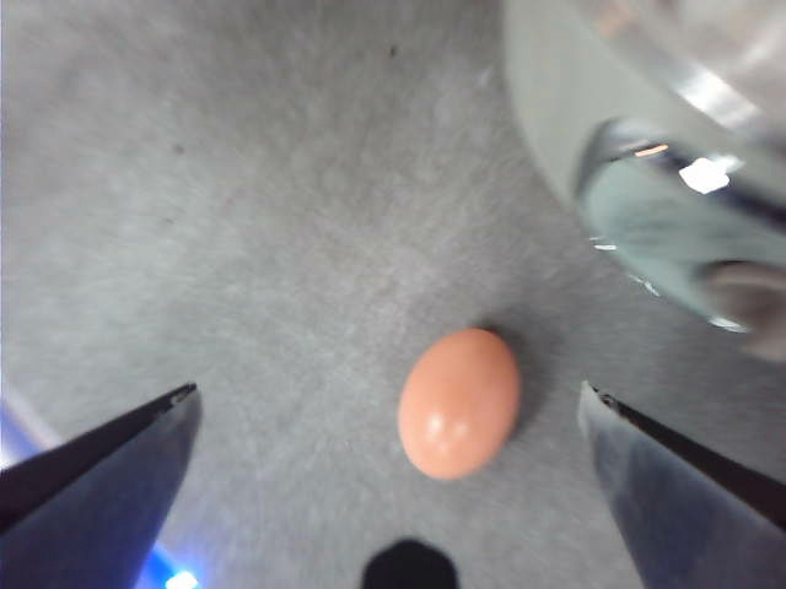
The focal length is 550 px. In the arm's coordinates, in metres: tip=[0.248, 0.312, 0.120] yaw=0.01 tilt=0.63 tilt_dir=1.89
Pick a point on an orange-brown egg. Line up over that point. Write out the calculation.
Orange-brown egg: pixel (461, 404)
Going straight down, the gripper lands at: (443, 407)
Gap right in the picture ≈ 0.007 m
Gap up in the picture ≈ 0.001 m
Picture right, in the arm's axes = (cos(yaw), sin(yaw)) = (cos(0.01), sin(0.01)) = (1.000, 0.010)
Picture up, in the arm's axes = (-sin(yaw), cos(yaw)) = (-0.010, 1.000)
Move = gap right * picture right + gap up * picture up = 0.007 * (1.000, 0.010) + 0.001 * (-0.010, 1.000) = (0.007, 0.001) m
Goal = tip + move = (0.248, 0.312) + (0.007, 0.001) = (0.255, 0.313) m
Length of the move = sqrt(0.007^2 + 0.001^2) = 0.007 m
Lined up before the move (within 0.02 m)? 0.007 < 0.02, so yes
